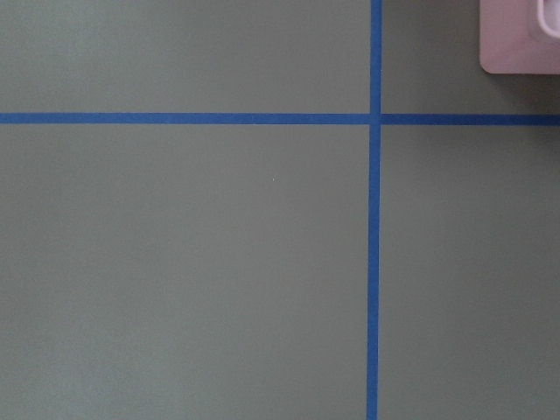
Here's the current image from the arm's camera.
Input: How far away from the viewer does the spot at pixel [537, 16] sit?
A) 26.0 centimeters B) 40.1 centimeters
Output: A) 26.0 centimeters
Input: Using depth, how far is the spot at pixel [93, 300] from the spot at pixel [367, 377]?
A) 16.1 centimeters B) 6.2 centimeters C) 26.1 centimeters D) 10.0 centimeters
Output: C) 26.1 centimeters
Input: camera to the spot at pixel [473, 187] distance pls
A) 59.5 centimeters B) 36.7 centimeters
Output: B) 36.7 centimeters
